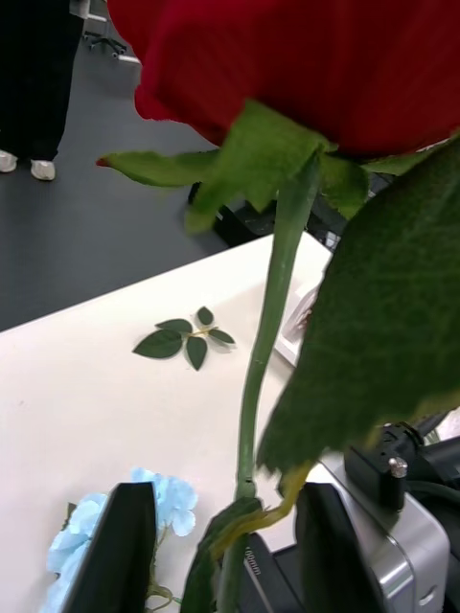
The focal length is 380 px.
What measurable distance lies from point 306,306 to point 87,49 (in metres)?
4.060

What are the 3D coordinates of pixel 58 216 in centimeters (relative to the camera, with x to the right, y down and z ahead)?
(-81.9, -43.6, 181.4)

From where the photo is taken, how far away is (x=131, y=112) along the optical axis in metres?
2.939

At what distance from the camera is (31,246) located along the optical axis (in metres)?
1.620

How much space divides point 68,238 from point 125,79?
2397 millimetres

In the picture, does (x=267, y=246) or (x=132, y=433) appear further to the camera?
(x=267, y=246)

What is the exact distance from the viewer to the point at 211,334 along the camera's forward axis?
1.989ft

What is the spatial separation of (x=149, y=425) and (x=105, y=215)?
170.6 cm

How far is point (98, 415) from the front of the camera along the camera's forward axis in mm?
450

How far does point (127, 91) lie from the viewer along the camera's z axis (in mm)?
3214

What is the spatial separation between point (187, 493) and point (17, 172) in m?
2.058

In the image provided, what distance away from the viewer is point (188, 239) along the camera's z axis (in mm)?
2100

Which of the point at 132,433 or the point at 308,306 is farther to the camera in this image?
the point at 308,306

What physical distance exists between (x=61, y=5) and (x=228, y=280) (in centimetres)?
151.6

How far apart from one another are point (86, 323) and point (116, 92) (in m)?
3.223

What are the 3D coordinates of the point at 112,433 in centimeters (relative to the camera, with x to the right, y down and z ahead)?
(-13.6, 15.0, 44.3)

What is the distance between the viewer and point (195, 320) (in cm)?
61.8

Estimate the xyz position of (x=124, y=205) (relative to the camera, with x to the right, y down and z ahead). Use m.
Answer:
(-0.576, -0.563, 2.083)

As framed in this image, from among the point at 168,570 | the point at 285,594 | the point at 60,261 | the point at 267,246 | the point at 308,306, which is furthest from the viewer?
the point at 60,261

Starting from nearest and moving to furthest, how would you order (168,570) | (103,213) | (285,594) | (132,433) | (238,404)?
(285,594) → (168,570) → (132,433) → (238,404) → (103,213)

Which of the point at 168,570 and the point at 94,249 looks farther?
the point at 94,249

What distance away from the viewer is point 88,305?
0.557 meters

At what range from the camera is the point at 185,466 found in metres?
0.449
